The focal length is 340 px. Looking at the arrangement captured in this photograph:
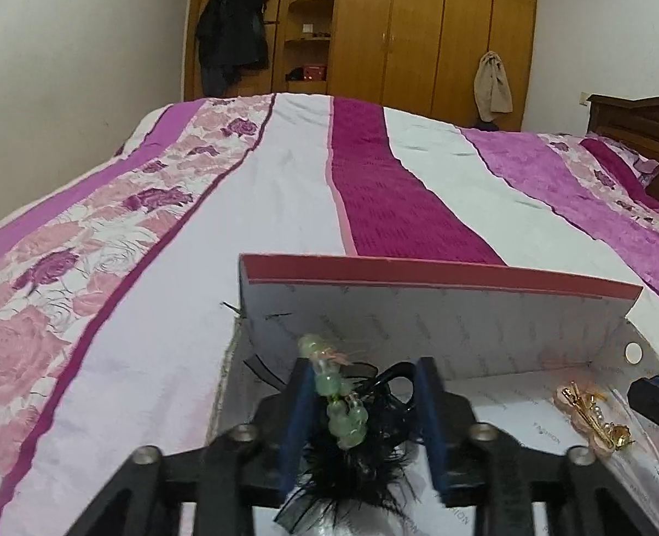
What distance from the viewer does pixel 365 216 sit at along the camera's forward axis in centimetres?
42.6

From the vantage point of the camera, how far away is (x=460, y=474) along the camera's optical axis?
0.194 ft

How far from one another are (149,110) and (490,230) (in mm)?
2627

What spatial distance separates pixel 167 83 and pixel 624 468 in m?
3.157

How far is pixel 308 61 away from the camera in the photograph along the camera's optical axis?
2.432 meters

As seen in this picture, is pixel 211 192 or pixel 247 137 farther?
pixel 247 137

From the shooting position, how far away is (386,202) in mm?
483

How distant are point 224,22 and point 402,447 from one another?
3.128 metres

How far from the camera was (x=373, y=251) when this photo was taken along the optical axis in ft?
1.136

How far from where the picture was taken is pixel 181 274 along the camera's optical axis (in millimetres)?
282

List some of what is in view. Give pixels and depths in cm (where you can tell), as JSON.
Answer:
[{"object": "open white box", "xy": [476, 336], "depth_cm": 18.5}, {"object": "black feathered hair clip", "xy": [360, 463]}, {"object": "gold ornament", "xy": [593, 420], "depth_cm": 14.8}]

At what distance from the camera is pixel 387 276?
0.160m

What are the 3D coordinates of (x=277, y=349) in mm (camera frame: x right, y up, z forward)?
(-29, -45, 181)

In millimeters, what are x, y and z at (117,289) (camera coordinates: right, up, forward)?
(-183, -16, 247)

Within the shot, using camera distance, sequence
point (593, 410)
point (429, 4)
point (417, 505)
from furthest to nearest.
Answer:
point (429, 4), point (593, 410), point (417, 505)

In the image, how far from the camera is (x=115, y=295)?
0.789ft

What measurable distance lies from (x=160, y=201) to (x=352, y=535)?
1.504ft

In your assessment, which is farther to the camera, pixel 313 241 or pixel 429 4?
pixel 429 4
